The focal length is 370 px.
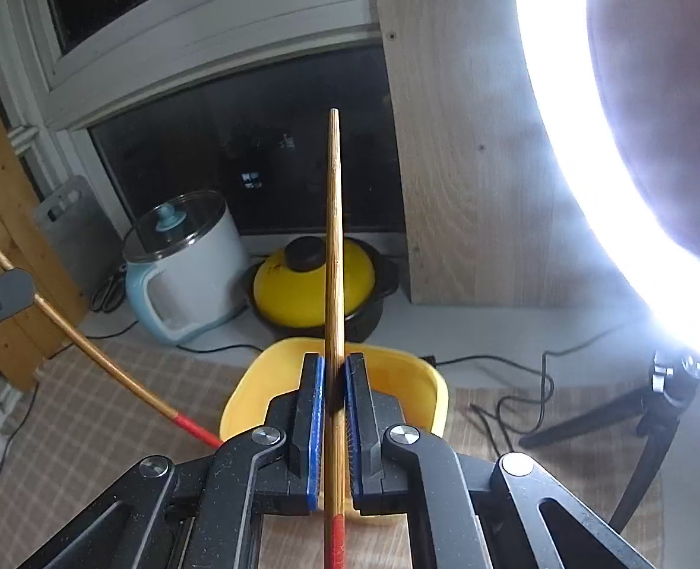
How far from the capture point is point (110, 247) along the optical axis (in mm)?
660

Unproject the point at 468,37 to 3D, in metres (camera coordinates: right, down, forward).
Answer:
(0.116, -0.233, 0.278)

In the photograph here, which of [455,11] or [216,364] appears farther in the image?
[216,364]

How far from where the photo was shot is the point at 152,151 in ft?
1.852

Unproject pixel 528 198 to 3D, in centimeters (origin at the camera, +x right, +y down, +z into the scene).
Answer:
(19.6, -9.2, 35.8)

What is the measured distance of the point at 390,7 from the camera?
278 mm

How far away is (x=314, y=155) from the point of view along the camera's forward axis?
51.4cm

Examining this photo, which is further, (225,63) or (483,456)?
(225,63)

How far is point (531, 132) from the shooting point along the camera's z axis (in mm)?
316

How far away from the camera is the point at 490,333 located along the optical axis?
16.63 inches

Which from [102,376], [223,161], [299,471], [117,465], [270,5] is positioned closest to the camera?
[299,471]

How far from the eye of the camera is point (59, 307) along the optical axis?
1.764ft

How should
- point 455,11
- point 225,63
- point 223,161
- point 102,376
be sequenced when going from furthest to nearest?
point 223,161
point 102,376
point 225,63
point 455,11

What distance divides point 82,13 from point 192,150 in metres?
0.339

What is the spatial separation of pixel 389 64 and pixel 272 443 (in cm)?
35.2

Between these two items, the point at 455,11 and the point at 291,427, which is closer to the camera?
the point at 291,427

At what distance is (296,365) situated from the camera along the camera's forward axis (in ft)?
0.926

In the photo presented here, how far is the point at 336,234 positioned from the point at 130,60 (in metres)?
0.487

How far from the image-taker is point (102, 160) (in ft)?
1.937

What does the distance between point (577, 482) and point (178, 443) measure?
1.419ft

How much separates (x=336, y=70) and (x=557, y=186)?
305mm

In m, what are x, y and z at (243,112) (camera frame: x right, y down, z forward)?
(-0.156, -0.254, 0.484)

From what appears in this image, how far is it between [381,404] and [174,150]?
615mm
